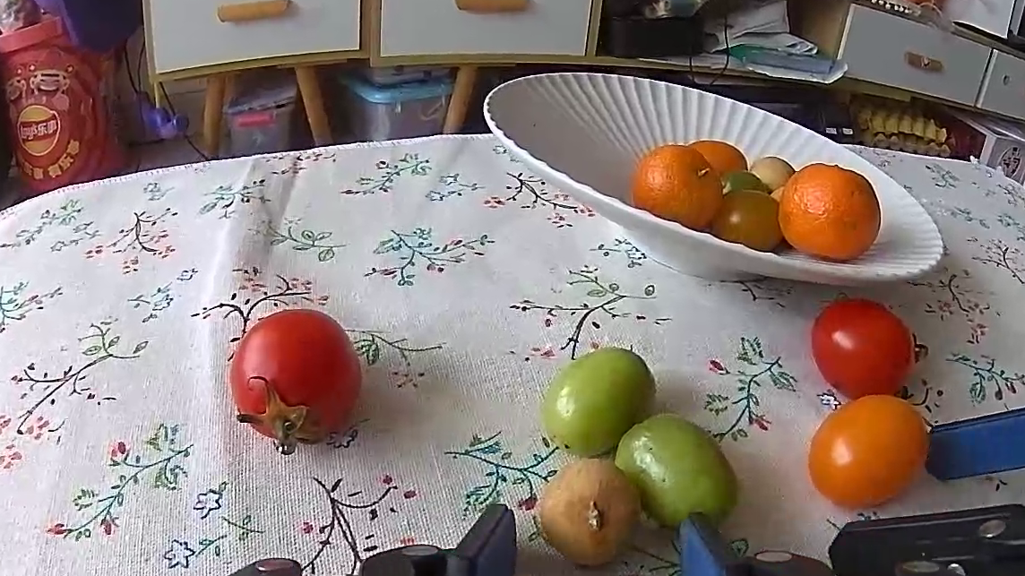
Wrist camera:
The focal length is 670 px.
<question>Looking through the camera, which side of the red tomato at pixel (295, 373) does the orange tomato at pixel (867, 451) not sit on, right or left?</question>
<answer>Left</answer>
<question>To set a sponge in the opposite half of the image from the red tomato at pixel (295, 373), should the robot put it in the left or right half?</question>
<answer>Right</answer>
